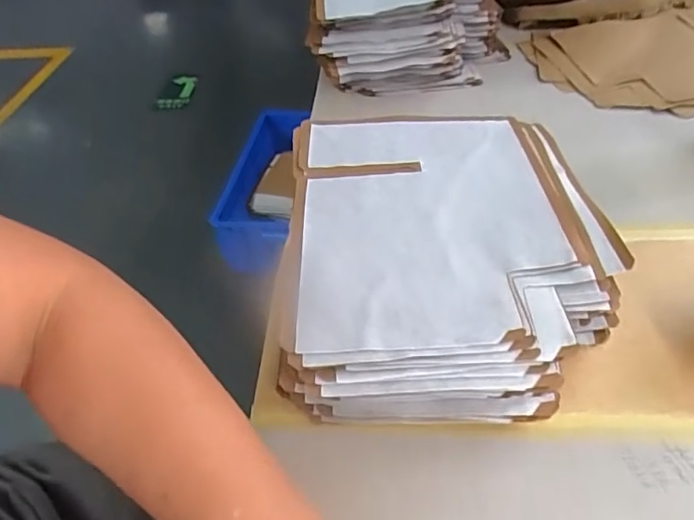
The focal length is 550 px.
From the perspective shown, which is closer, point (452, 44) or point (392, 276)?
point (392, 276)

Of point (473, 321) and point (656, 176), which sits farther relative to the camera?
point (656, 176)

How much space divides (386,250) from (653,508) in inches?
8.23

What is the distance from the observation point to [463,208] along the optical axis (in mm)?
396

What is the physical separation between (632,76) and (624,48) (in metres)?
0.04

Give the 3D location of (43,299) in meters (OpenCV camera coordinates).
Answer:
(-0.152, 0.019, 0.278)

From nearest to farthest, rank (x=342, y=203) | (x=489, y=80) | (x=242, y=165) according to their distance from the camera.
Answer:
(x=342, y=203), (x=489, y=80), (x=242, y=165)

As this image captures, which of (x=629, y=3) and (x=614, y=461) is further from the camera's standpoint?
(x=629, y=3)

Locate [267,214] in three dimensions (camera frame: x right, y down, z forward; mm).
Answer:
(-203, -121, 1401)

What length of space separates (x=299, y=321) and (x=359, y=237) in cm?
7.9

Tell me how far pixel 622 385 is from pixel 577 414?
0.127 feet

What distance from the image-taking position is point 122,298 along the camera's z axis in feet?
1.02

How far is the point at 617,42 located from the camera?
647 millimetres

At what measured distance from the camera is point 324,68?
615 mm

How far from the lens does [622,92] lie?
1.928 feet

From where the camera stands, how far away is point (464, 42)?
1.944 ft

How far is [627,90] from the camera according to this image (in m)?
0.58

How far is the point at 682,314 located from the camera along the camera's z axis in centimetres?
39.5

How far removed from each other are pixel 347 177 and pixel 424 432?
199mm

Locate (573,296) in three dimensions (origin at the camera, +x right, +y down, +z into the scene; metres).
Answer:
(0.141, 0.022, 0.342)

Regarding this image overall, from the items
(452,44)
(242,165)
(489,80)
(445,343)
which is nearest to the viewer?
(445,343)

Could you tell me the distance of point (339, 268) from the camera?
0.37 m

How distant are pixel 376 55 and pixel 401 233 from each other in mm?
286
